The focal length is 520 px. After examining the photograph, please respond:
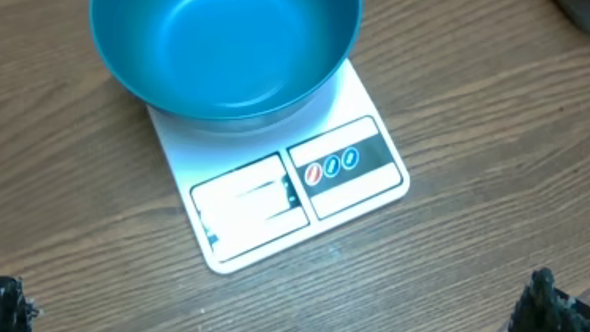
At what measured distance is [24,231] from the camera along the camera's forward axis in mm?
359

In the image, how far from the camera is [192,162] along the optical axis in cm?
35.7

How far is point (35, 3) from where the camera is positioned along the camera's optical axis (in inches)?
16.51

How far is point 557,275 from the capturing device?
0.364 meters

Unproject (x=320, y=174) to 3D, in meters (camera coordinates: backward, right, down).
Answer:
(-0.362, 0.017, 0.005)

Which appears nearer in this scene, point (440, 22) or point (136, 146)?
point (136, 146)

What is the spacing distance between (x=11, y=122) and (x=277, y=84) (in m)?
0.207

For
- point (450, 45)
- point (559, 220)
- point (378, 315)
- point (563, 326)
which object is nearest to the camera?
point (563, 326)

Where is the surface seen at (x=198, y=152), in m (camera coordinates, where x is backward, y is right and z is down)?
(-0.358, -0.068, -0.010)

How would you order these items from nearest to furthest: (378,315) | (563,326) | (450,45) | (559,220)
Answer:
(563,326) < (378,315) < (559,220) < (450,45)

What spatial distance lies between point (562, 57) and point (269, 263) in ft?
0.949

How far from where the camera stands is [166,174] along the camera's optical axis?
37.6 cm

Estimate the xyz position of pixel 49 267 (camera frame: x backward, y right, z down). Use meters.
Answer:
(-0.352, -0.168, 0.070)

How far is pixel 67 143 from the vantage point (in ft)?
1.249

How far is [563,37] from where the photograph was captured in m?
0.427

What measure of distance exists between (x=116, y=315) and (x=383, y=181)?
20.2 cm

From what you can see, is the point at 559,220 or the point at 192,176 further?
the point at 559,220

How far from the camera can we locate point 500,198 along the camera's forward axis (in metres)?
0.380

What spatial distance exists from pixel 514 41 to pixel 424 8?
0.079 metres

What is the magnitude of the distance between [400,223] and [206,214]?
137mm

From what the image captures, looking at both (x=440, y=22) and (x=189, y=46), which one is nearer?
(x=189, y=46)

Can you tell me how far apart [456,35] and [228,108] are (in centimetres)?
20.3

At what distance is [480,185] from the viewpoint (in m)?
0.383
